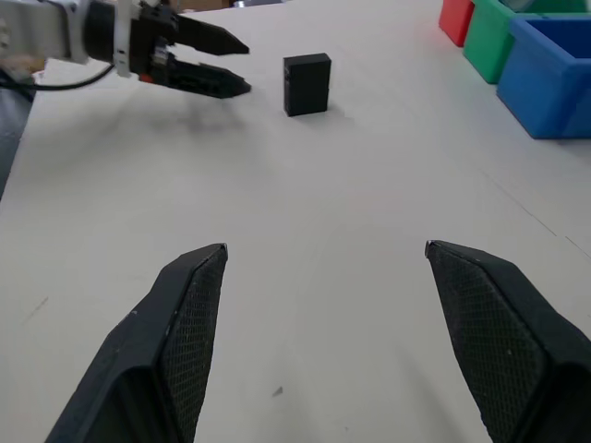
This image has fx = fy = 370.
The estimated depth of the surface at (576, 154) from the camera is 343 mm.
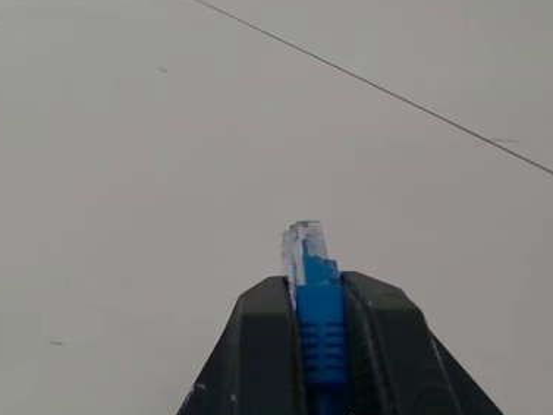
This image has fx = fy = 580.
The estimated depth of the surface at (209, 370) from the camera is 73 mm.
